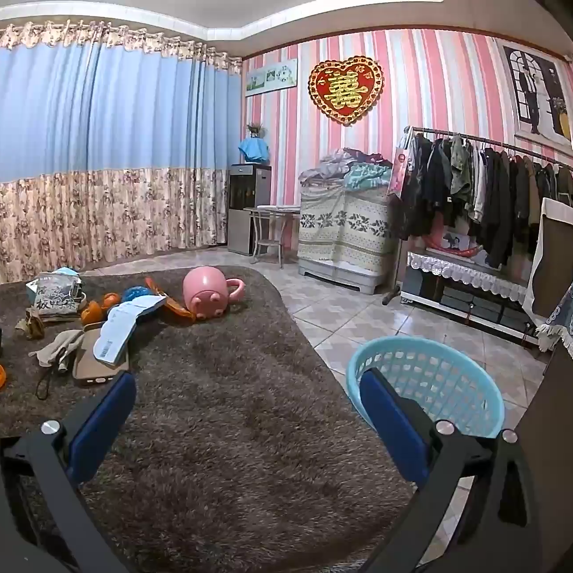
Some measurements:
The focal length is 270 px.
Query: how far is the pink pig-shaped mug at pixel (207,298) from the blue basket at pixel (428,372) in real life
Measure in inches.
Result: Approx. 15.8 inches.
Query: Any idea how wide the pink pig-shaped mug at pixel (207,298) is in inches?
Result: Approx. 3.2 inches.
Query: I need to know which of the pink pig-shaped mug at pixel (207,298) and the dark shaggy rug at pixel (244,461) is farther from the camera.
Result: The pink pig-shaped mug.
